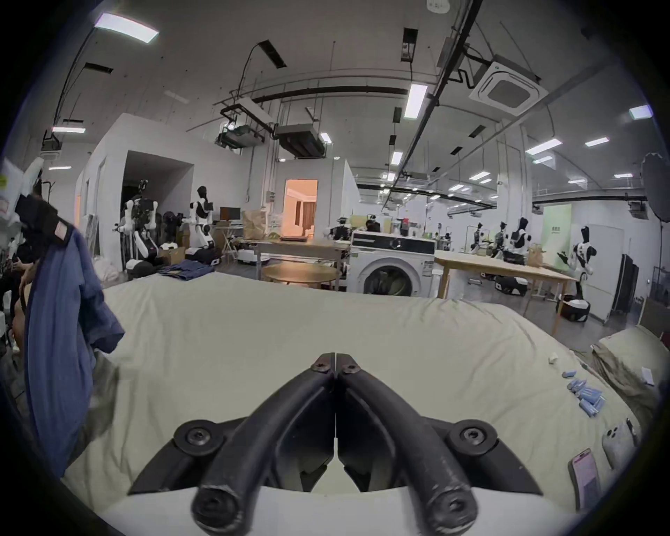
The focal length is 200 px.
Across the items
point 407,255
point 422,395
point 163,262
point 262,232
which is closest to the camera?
point 422,395

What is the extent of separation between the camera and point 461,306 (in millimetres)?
792

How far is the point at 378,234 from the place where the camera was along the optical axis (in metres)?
1.291

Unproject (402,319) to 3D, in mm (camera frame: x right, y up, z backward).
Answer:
(238, -180, -662)

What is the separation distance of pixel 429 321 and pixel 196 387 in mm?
705

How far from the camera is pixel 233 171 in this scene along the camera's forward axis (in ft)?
16.614

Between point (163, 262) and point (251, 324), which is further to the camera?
point (163, 262)

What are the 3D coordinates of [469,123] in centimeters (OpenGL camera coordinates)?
(469.1, 506.9, -462.9)

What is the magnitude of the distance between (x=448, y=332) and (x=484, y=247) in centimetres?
630.0

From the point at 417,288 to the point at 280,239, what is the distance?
3.754 ft

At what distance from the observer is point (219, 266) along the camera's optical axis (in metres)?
3.475

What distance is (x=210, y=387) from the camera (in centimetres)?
28.1

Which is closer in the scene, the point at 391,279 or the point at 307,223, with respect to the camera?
the point at 391,279

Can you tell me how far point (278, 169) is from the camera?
6020 mm

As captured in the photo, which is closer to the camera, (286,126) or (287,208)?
(286,126)

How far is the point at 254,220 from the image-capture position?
149.5 cm

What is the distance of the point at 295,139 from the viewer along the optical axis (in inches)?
182.93

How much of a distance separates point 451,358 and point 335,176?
250.21 inches

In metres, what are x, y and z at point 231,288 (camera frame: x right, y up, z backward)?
(-0.472, -0.093, -0.830)

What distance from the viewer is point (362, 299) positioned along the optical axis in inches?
34.03

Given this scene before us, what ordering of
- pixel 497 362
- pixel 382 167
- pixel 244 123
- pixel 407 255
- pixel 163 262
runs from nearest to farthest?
pixel 497 362
pixel 407 255
pixel 163 262
pixel 244 123
pixel 382 167

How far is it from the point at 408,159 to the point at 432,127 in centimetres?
179.2

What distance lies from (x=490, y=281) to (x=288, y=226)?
6.462 metres
